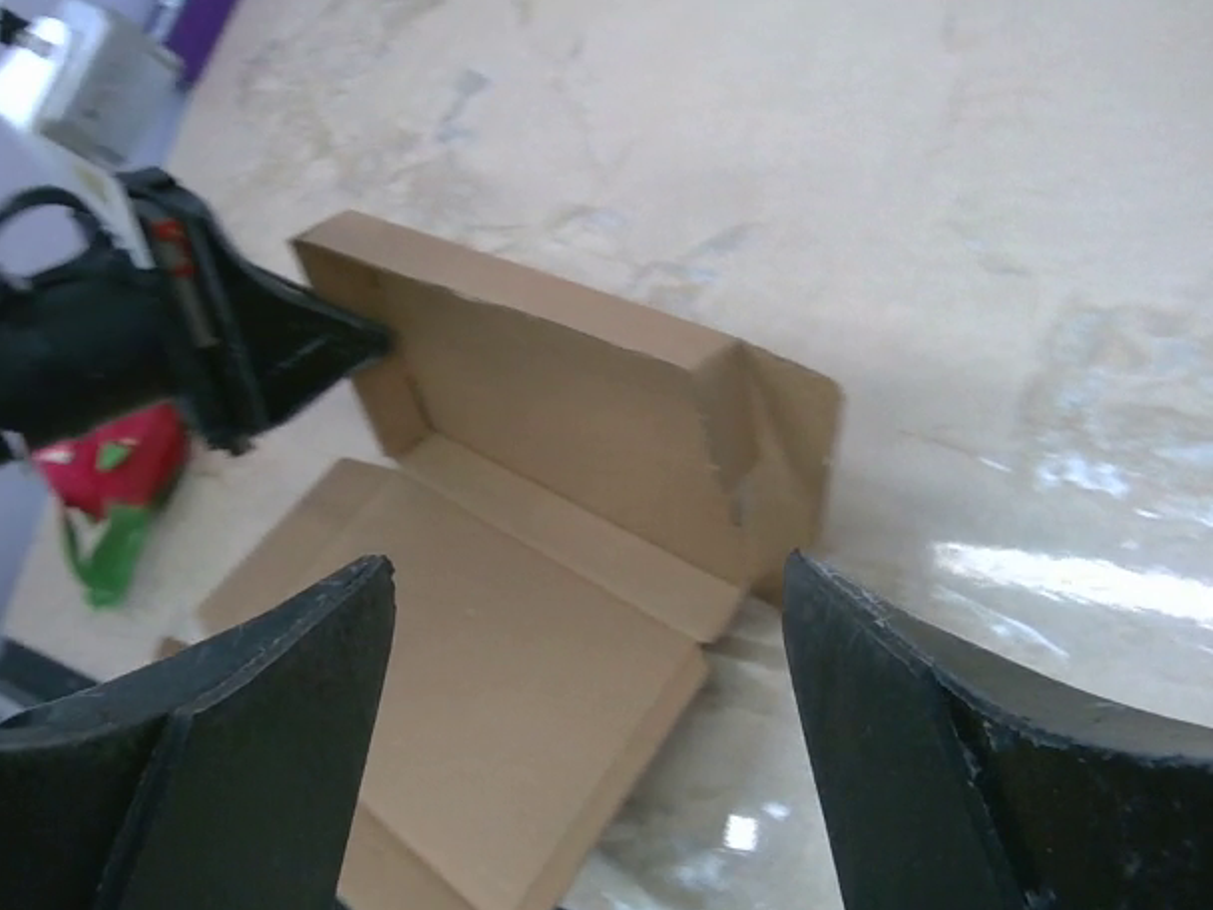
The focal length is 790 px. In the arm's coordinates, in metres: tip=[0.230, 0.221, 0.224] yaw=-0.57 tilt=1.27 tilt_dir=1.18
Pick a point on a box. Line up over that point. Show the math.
Box: at (611, 469)
Going straight down, the gripper lands at: (847, 670)
Gap right in the image ≈ -0.077 m
Gap up in the image ≈ 0.083 m
Image right, in the arm's axes = (cos(yaw), sin(yaw)) = (cos(-0.57), sin(-0.57)) = (0.842, -0.540)
Image up, in the arm's axes = (-sin(yaw), cos(yaw)) = (0.540, 0.842)
Move = gap right × image right + gap up × image up = -0.077 × (0.842, -0.540) + 0.083 × (0.540, 0.842) = (-0.020, 0.111) m
Target = tip + move = (0.230, 0.221) + (-0.020, 0.111) = (0.210, 0.332) m
Distance to move = √((-0.020)² + 0.111²) = 0.113 m
Lined up already (within 0.02 m)? 0.113 ≥ 0.02, so no
